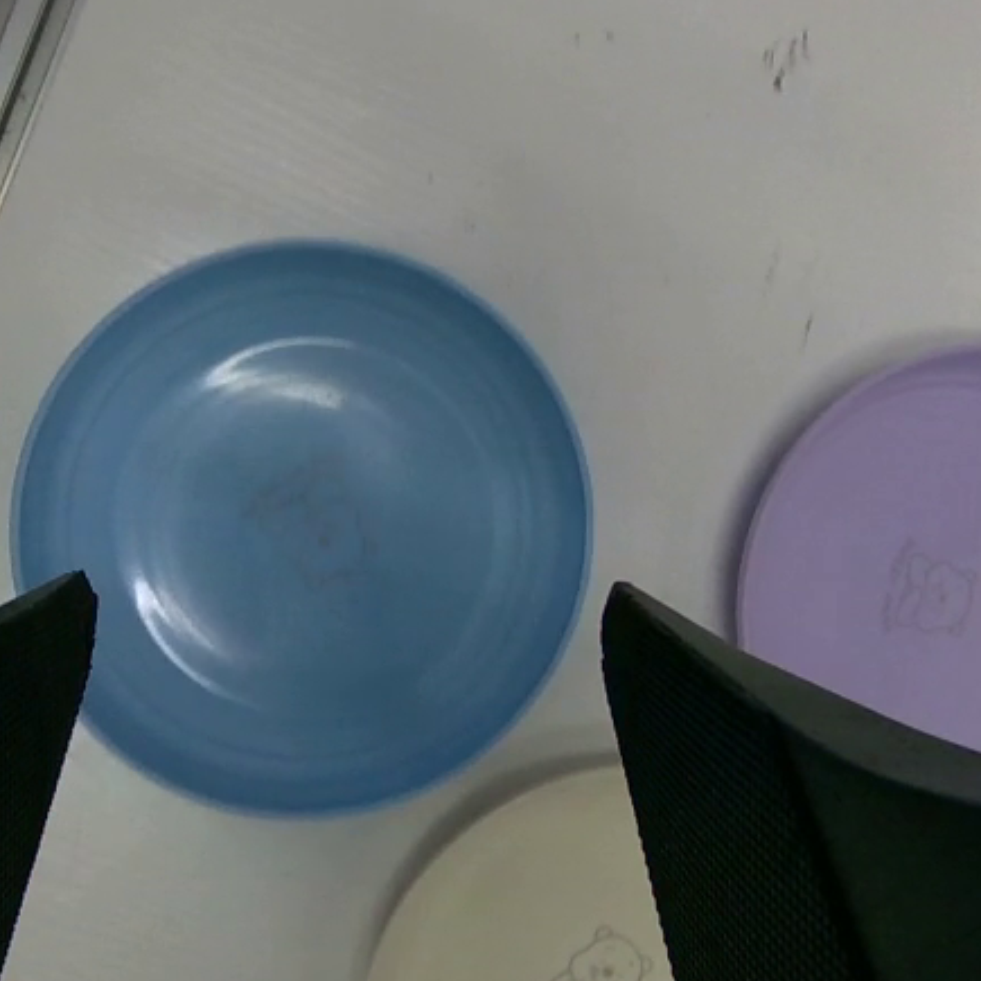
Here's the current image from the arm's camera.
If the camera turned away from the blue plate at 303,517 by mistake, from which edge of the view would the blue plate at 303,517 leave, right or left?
left
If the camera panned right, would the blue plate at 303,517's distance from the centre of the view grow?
yes
